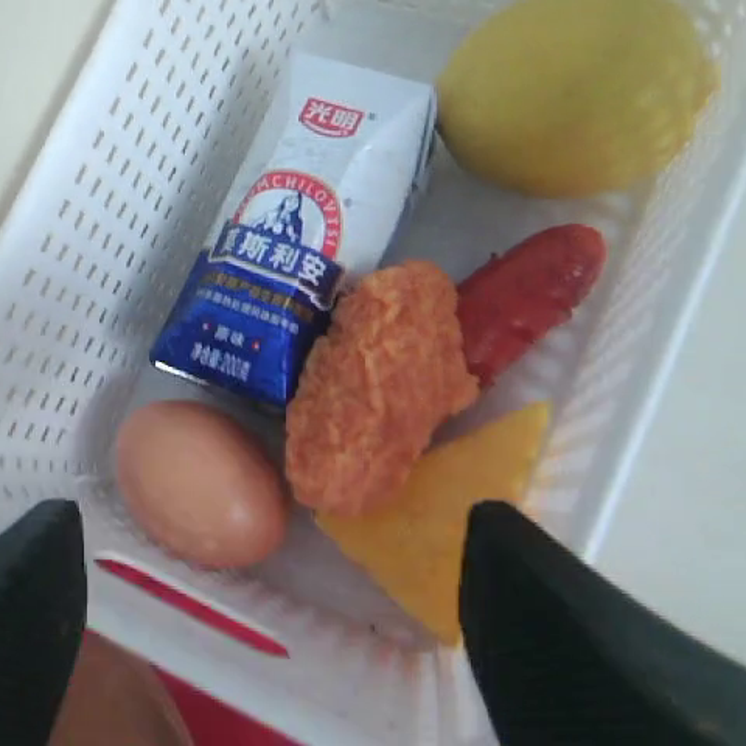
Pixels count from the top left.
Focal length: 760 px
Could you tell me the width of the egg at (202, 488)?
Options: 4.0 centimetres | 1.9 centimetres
4.0 centimetres
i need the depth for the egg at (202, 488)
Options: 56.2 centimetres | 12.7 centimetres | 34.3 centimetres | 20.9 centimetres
20.9 centimetres
